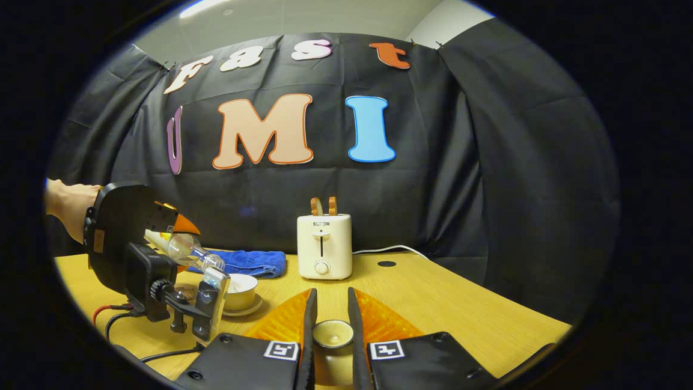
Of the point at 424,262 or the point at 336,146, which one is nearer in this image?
the point at 424,262

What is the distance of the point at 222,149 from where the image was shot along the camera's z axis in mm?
590

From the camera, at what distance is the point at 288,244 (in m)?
0.655

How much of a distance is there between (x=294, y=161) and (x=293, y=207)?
0.183m

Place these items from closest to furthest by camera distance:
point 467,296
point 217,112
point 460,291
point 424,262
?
1. point 467,296
2. point 460,291
3. point 424,262
4. point 217,112

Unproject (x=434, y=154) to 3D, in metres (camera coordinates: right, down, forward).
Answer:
(0.331, -0.175, 0.656)

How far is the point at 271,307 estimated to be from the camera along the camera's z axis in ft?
0.861

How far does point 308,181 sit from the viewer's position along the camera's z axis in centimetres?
64.7

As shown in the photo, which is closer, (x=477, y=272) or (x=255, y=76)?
(x=477, y=272)

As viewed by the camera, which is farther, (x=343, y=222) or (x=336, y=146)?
(x=336, y=146)

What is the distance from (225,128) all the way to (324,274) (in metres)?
0.674

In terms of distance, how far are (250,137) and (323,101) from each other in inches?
12.40

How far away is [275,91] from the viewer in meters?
0.635

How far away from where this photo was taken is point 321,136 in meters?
0.653

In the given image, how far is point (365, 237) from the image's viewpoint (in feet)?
2.184

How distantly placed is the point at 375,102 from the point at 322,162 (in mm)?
355

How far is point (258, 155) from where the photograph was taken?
0.616m

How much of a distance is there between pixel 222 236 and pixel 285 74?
0.825 metres

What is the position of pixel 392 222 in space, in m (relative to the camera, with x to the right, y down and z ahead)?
(0.164, 0.107, 0.661)

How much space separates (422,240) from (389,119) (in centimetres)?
53.4

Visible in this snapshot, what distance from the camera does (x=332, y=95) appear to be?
66.4cm

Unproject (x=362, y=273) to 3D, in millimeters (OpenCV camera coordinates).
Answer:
(45, 237, 474)

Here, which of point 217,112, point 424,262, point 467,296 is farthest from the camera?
point 217,112
